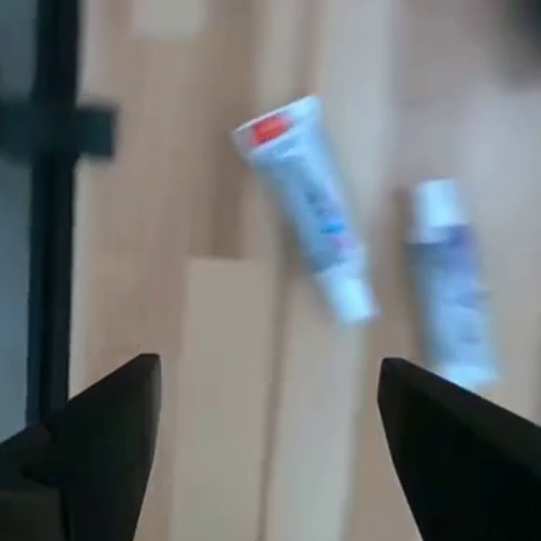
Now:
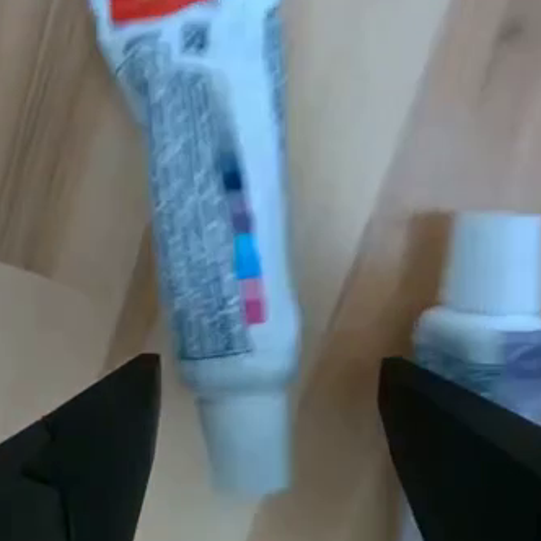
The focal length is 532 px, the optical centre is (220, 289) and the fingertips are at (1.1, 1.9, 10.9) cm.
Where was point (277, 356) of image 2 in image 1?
[357, 260]
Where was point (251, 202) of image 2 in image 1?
[325, 205]
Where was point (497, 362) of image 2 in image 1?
[443, 239]
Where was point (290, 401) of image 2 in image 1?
[367, 278]
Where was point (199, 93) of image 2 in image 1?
[296, 170]
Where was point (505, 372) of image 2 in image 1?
[446, 243]
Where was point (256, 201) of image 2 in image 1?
[328, 204]
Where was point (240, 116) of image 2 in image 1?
[313, 175]
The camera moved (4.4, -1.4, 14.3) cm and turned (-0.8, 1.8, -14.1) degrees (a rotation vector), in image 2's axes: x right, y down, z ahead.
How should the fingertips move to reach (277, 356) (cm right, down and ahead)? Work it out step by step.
Match in image 1: (357, 260)
Lens distortion: small
Corrected for the turn = (357, 260) rotated by (0.8, -1.8, 14.1) degrees = (343, 285)
Shift in y = 285 - 356 = -71 px
Pixels from centre = 285 - 289 = -4 px
Depth = (focal length × move down - pixels from centre × move ahead) / shift = (532 × (-1.4) - (-4) × 14.3) / (-71) = (-744.8 - (-57.2)) / (-71) = -687.6 / (-71) = 9.7 cm
Right of the camera = (x - centre x) × depth / focal length = (277 - 220) × 9.7 / 532 = 1.0 cm
Down from the camera = (y - centre y) × depth / focal length = (356 - 289) × 9.7 / 532 = 1.2 cm
From the fingertips = (right, down, depth) - fingertips = (1.0, 1.2, 9.7) - (1.1, 1.9, 10.9) = (-0.1, -0.7, -1.2) cm
Between the fingers? maybe
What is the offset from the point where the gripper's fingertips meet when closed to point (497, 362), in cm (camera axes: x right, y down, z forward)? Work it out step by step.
Match in image 1: (443, 239)
Lens distortion: small
Corrected for the turn = (443, 239) rotated by (0.8, -1.8, 14.1) degrees = (430, 285)
Shift in y = 285 - 362 = -77 px
Pixels from centre = 285 - 289 = -4 px
Depth = (focal length × move down - pixels from centre × move ahead) / shift = (532 × (-1.4) - (-4) × 14.3) / (-77) = (-744.8 - (-57.2)) / (-77) = -687.6 / (-77) = 8.9 cm
Right of the camera = (x - centre x) × depth / focal length = (497 - 220) × 8.9 / 532 = 4.6 cm
Down from the camera = (y - centre y) × depth / focal length = (362 - 289) × 8.9 / 532 = 1.2 cm
From the fingertips = (right, down, depth) - fingertips = (4.6, 1.2, 8.9) - (1.1, 1.9, 10.9) = (3.5, -0.7, -2.0) cm
Between the fingers? maybe
